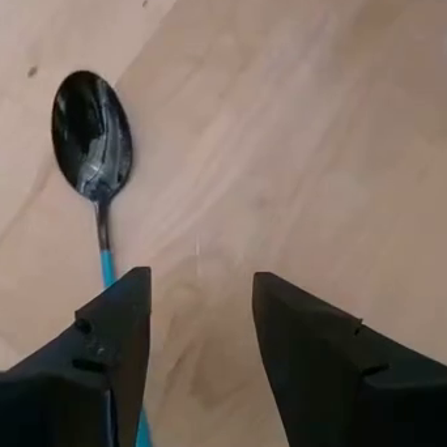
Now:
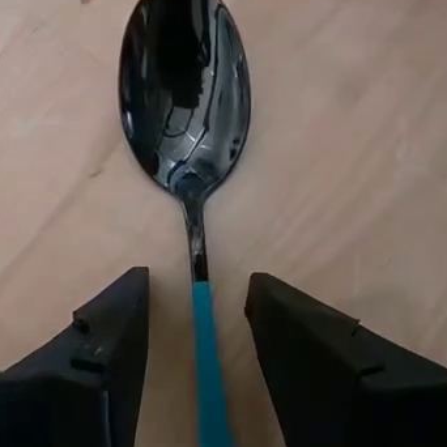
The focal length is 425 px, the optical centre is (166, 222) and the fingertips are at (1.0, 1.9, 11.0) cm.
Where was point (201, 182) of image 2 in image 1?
[105, 192]
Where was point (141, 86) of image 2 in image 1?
[64, 143]
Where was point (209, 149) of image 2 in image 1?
[105, 175]
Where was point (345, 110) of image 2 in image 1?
[196, 138]
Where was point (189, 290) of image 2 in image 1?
[99, 262]
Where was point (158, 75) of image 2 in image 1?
[73, 138]
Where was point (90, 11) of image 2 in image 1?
[33, 82]
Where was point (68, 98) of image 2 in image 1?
[22, 140]
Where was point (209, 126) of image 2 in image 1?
[105, 160]
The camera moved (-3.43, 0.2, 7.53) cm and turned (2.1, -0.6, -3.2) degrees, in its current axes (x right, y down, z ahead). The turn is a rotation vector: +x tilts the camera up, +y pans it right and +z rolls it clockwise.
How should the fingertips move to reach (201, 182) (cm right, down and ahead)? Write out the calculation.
Match in image 1: (105, 192)
Lens distortion: small
With the camera's turn undone = (105, 192) rotated by (-2.1, 0.6, 3.2) degrees = (111, 204)
Shift in x = 111 - 201 = -90 px
Pixels from centre = 111 - 166 = -55 px
Depth = (focal length · move right - pixels from centre · move ahead) / shift = (425 · (-3.43) - (-55) · 7.53) / (-90) = (-1457.75 - (-414.15)) / (-90) = -1043.6 / (-90) = 11.6 cm
Right of the camera = (x - centre x) · depth / focal length = (201 - 166) · 11.6 / 425 = 1.0 cm
Down from the camera = (y - centre y) · depth / focal length = (182 - 222) · 11.6 / 425 = -1.1 cm
Offset = (right, down, depth) - fingertips = (1.0, -1.1, 11.6) - (1.0, 1.9, 11.0) = (0.0, -3.0, 0.6) cm
Would closing now pinch that exact spot? no
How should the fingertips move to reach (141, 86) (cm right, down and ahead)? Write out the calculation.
Match in image 1: (64, 143)
Lens distortion: small
With the camera's turn undone = (64, 143) rotated by (-2.1, 0.6, 3.2) degrees = (73, 154)
Shift in x = 73 - 141 = -68 px
Pixels from centre = 73 - 166 = -93 px
Depth = (focal length · move right - pixels from centre · move ahead) / shift = (425 · (-3.43) - (-93) · 7.53) / (-68) = (-1457.75 - (-700.29)) / (-68) = -757.46 / (-68) = 11.1 cm
Right of the camera = (x - centre x) · depth / focal length = (141 - 166) · 11.1 / 425 = -0.7 cm
Down from the camera = (y - centre y) · depth / focal length = (86 - 222) · 11.1 / 425 = -3.6 cm
Offset = (right, down, depth) - fingertips = (-0.7, -3.6, 11.1) - (1.0, 1.9, 11.0) = (-1.7, -5.5, 0.1) cm
Would closing now pinch that exact spot? no
